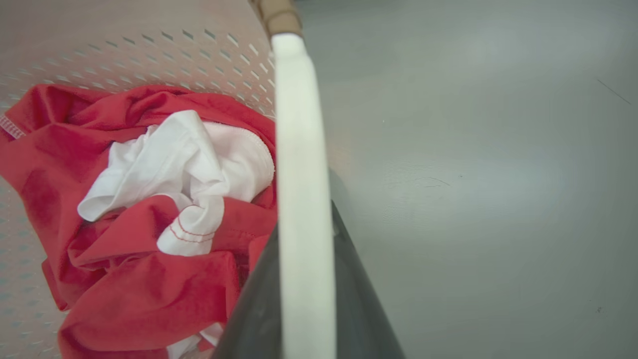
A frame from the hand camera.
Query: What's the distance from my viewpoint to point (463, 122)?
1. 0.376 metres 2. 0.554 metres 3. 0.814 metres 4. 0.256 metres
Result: 4. 0.256 metres
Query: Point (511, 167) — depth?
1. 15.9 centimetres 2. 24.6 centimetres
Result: 2. 24.6 centimetres
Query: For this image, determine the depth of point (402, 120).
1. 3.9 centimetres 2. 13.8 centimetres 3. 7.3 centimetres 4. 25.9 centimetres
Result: 4. 25.9 centimetres
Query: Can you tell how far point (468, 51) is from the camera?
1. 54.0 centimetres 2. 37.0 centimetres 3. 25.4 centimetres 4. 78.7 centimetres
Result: 3. 25.4 centimetres
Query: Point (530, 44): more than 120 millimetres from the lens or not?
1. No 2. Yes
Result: 2. Yes
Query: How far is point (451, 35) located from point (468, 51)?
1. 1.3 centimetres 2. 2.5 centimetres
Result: 2. 2.5 centimetres
